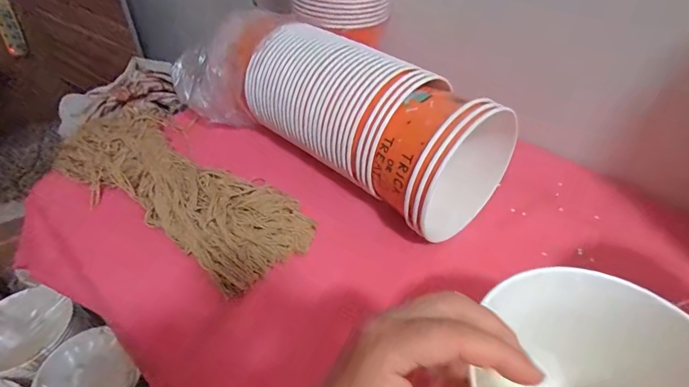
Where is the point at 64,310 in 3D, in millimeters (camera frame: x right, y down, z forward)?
(-523, 218, 734)

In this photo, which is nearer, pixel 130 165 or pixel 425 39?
pixel 130 165

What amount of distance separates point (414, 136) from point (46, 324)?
2.503 ft

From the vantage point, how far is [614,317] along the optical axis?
0.872ft

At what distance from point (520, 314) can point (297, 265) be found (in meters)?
0.239

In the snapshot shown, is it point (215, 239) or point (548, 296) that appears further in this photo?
point (215, 239)

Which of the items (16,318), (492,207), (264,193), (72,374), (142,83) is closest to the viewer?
(264,193)

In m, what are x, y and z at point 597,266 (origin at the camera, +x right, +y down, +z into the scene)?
(0.290, 0.084, 0.452)

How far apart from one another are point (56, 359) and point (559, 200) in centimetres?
83.7

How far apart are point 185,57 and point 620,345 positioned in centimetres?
60.9

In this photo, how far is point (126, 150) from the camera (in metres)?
0.505

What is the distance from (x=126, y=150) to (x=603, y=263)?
59.6 centimetres

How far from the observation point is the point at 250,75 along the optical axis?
1.774ft

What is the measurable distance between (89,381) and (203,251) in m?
0.419

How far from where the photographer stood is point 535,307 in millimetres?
274

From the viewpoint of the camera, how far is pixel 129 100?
1.100 metres

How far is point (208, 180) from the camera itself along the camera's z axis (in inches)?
18.59

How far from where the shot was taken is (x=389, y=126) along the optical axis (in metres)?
0.422

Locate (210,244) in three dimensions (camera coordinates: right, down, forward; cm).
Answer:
(-14.0, 5.3, 41.2)

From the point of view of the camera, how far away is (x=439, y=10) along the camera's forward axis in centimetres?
65.1

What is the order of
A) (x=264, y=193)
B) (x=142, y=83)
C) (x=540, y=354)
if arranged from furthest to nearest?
1. (x=142, y=83)
2. (x=264, y=193)
3. (x=540, y=354)

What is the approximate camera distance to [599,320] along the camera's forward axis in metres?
0.268
